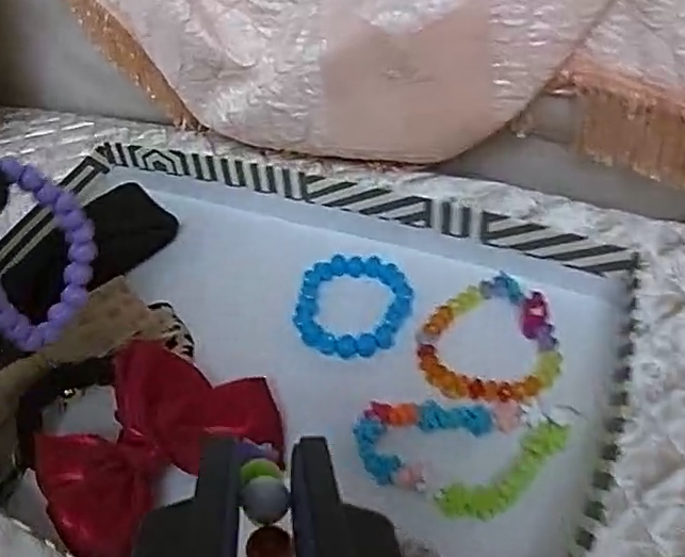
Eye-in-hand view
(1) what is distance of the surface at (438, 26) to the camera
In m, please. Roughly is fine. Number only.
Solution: 0.32
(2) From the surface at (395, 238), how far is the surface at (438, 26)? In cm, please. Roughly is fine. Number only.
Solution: 12
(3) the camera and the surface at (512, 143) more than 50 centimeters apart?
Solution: no
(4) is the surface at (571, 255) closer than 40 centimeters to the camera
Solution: yes
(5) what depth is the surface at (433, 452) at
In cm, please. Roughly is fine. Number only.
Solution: 27
